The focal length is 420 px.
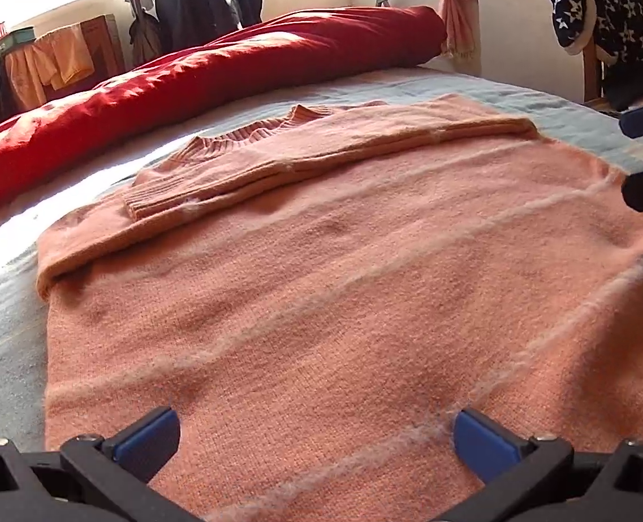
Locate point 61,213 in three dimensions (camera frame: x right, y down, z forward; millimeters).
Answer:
(-302, -64, 426)

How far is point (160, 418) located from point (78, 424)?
61mm

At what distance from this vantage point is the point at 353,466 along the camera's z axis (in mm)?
131

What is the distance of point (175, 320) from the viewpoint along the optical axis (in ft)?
0.696

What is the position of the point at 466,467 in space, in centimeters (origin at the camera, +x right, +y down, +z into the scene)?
(5.0, 6.9, 12.5)

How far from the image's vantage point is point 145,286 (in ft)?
0.795

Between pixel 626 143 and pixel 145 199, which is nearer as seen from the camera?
pixel 145 199

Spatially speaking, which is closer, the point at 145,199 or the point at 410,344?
the point at 410,344

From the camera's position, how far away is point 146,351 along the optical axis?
193 mm

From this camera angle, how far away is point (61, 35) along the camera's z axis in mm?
1302

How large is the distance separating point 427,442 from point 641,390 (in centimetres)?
10.0

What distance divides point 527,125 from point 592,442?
360mm

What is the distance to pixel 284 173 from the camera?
1.074 feet

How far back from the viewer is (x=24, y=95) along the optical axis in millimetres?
1317

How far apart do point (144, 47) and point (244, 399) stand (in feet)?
6.581

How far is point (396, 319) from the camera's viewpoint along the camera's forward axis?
0.190m

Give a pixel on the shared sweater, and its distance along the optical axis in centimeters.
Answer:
(351,281), 21.9 centimeters

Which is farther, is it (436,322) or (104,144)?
(104,144)
